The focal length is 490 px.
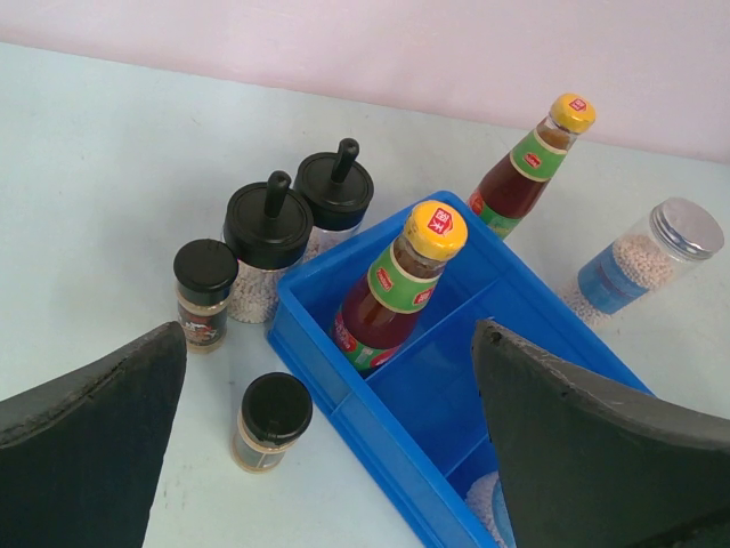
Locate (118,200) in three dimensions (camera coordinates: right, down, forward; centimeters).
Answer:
(-22.7, -6.7, 43.3)

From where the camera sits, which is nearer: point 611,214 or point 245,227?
point 245,227

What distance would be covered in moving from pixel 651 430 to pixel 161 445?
0.11 meters

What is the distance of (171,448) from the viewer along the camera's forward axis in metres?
0.34

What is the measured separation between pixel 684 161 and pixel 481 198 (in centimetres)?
50.8

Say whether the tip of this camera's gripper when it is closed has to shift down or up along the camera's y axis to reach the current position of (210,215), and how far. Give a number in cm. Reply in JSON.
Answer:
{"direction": "up", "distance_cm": 7.4}

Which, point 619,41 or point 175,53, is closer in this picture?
point 175,53

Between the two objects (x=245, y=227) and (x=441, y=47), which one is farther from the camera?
(x=441, y=47)

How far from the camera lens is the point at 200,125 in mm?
514

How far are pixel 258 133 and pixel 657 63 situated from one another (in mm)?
510

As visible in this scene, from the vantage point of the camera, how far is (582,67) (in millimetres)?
630

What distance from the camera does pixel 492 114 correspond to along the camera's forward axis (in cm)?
67.3

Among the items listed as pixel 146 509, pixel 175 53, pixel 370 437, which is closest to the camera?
pixel 146 509

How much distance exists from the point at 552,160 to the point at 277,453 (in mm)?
313

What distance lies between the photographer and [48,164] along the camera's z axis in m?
0.43

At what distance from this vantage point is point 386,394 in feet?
1.34

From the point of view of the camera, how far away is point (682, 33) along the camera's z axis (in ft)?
2.00

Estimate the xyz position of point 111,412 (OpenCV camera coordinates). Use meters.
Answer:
(-0.052, 0.028, 0.096)

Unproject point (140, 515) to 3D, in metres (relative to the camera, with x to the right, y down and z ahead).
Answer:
(-0.053, 0.057, 0.111)

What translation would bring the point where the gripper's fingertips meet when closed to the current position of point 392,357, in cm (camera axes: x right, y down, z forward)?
(3.1, 4.4, 21.8)

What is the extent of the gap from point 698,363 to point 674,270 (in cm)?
18.6

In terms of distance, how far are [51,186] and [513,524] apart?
45.9 centimetres

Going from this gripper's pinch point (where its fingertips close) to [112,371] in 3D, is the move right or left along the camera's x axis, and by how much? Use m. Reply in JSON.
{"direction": "left", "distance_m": 0.041}

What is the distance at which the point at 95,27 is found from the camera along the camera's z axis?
501 millimetres

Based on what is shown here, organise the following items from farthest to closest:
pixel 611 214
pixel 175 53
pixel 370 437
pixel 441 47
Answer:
pixel 611 214, pixel 441 47, pixel 175 53, pixel 370 437

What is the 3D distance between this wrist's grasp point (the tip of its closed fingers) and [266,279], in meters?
0.22

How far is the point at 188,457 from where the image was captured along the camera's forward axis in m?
0.34
